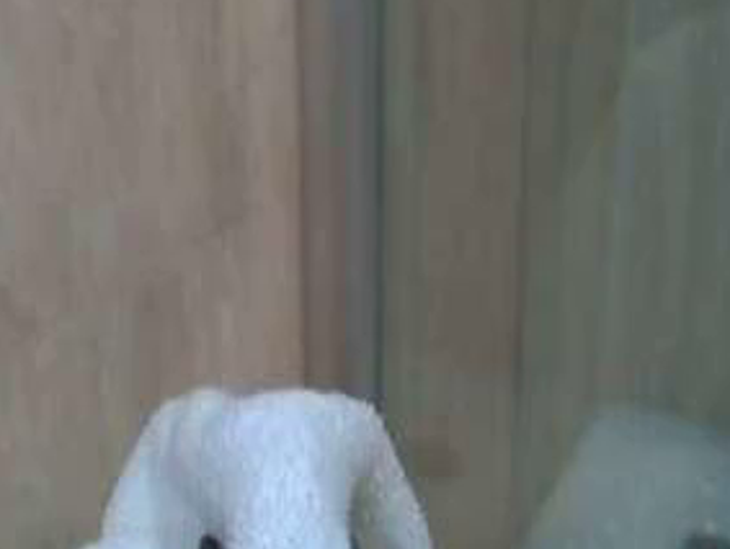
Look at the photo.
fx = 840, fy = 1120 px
Question: Is the spot at pixel 9,1 more in the foreground than the spot at pixel 285,3? Reply YES or NO.
Answer: YES

Question: Which would the camera see as farther away: the spot at pixel 713,215 or the spot at pixel 37,315?
Answer: the spot at pixel 713,215

Question: Between the spot at pixel 365,148 and the spot at pixel 161,313, which is nearer the lens?
Answer: the spot at pixel 161,313

Question: How far from the spot at pixel 328,76 is the spot at pixel 9,1?
Answer: approximately 21.8 cm

